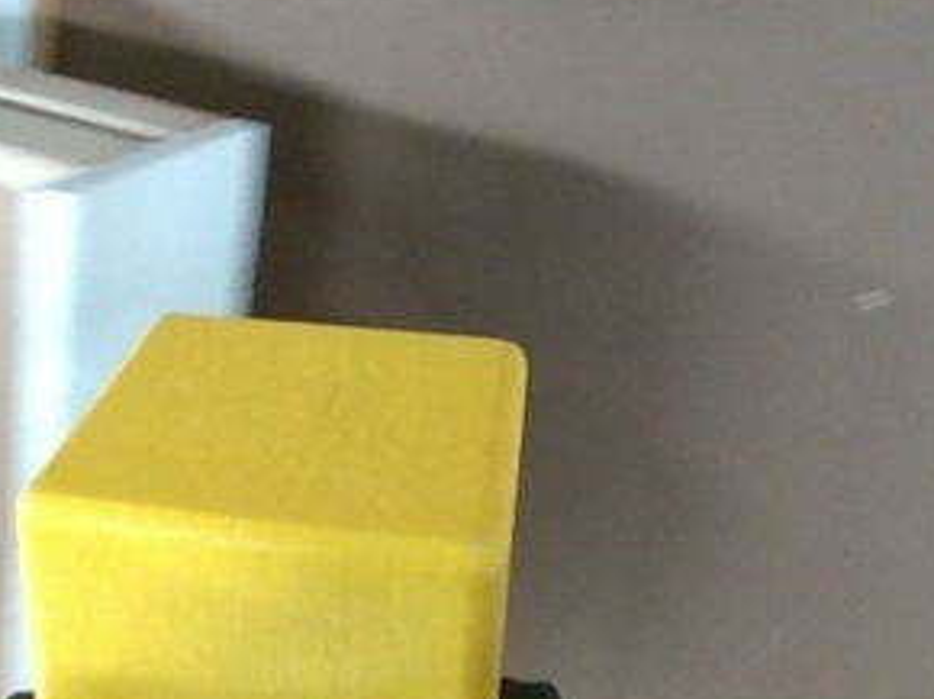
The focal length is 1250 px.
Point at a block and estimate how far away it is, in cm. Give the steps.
Location: (265, 539)
Opposite edges: (26, 590), (500, 633)
Size in the image = sqrt((500 - 26)^2 + (633 - 590)^2) = 476 px
Actual size: about 5.0 cm
Depth = focal length * actual size / size in the image = 1250 * 5.0 / 476 = 13.1 cm
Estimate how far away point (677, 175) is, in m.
0.383
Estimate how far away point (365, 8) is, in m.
0.418
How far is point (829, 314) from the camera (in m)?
0.372
